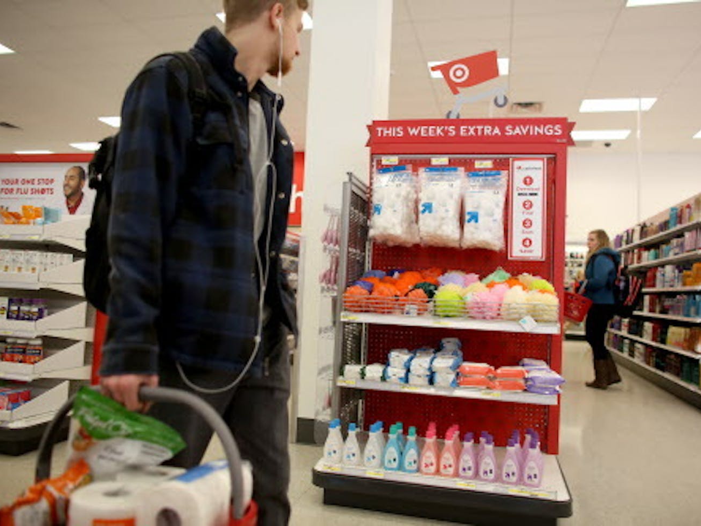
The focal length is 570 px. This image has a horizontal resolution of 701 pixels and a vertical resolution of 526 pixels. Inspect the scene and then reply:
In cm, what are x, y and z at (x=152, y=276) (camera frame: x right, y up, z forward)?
(-39, -3, 113)

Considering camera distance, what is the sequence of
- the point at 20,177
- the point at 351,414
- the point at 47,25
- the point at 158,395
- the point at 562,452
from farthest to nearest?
the point at 47,25, the point at 20,177, the point at 562,452, the point at 351,414, the point at 158,395

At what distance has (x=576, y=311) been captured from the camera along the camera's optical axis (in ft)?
17.5

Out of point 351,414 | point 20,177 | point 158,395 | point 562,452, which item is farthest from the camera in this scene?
point 20,177

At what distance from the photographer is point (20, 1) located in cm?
633

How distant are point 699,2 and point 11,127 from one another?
12.3 m

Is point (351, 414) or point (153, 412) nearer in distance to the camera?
point (153, 412)

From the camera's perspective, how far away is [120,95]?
9.74m

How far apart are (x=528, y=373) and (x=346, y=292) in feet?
3.21

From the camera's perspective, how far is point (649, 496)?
3237 mm

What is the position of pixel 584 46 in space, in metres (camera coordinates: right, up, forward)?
(2.82, 2.61, 6.82)

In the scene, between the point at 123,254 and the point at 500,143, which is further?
the point at 500,143

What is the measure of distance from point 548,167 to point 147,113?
2.53 meters

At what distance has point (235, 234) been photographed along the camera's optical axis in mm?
1260

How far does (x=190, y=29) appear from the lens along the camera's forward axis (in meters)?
6.90

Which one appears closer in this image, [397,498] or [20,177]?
[397,498]

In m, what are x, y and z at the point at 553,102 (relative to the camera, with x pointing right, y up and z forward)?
(3.22, 2.54, 9.00)

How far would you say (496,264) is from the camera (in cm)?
326

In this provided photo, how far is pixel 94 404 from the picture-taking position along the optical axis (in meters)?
0.97

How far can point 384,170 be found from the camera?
3166 mm

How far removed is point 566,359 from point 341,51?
726cm

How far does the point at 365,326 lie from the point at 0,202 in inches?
161

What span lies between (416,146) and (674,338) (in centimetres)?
509
